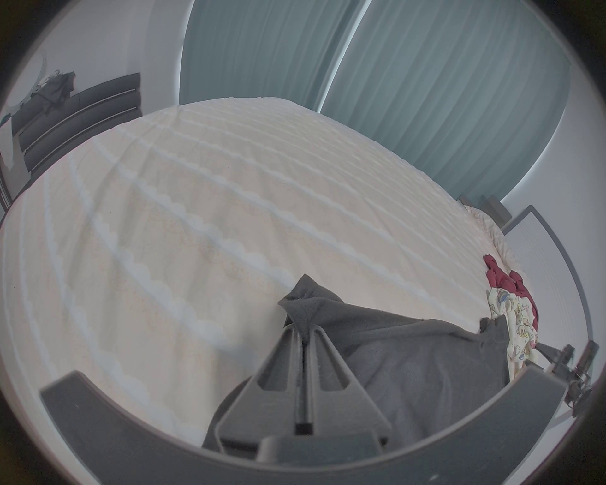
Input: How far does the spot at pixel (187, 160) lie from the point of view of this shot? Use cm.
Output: 21.0 centimetres.
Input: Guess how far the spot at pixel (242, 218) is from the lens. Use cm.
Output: 17.9 centimetres.
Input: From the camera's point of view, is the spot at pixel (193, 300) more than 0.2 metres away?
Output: Nope.
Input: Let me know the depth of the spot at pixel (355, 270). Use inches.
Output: 7.4 inches.
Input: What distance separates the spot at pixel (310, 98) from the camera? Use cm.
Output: 99.3 centimetres.
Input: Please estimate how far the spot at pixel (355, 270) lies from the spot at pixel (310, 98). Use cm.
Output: 138.8 centimetres.
